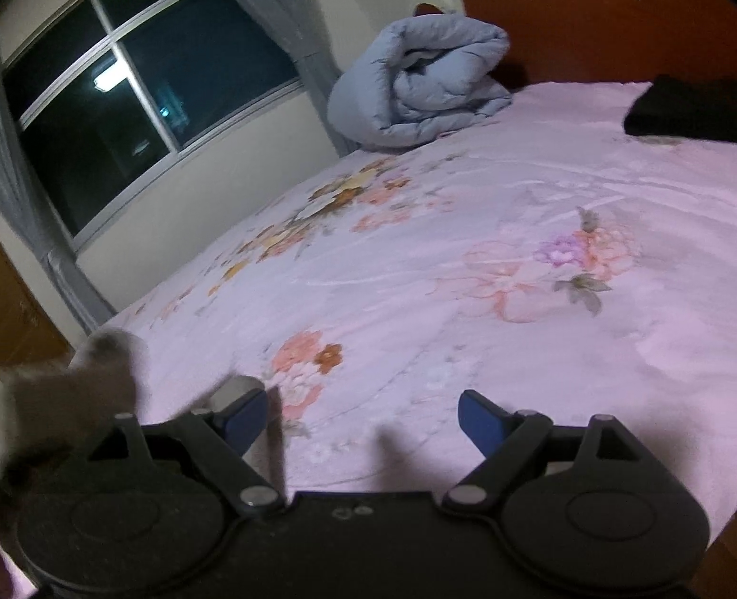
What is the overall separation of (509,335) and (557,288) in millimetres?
57

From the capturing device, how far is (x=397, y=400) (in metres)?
0.223

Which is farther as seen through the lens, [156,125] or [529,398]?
[156,125]

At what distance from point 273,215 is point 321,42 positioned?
112.6 cm

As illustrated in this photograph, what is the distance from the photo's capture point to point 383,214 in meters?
0.523

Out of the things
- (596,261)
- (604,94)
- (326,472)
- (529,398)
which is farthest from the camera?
(604,94)

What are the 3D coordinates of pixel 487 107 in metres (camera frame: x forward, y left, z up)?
(0.809, -0.319, 0.522)

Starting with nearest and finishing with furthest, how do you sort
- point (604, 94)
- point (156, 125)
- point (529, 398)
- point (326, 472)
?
point (529, 398)
point (326, 472)
point (604, 94)
point (156, 125)

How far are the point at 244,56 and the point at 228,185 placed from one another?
71.3cm

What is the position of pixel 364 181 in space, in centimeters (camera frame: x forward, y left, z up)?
(75.9, 0.8, 26.6)

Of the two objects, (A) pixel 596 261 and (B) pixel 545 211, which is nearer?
(A) pixel 596 261

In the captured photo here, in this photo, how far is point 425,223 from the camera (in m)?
0.425

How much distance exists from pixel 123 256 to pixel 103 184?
0.424 m

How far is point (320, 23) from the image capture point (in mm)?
1375

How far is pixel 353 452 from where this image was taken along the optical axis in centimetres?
20.4

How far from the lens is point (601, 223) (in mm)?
262

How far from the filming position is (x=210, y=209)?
159.0 centimetres

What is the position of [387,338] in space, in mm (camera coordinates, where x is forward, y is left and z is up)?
(278, -15, -31)

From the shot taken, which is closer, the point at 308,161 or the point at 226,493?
the point at 226,493

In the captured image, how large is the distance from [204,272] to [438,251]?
708 millimetres

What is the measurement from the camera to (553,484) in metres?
0.054

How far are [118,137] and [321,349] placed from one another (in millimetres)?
1866

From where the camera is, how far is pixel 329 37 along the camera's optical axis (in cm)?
144.1
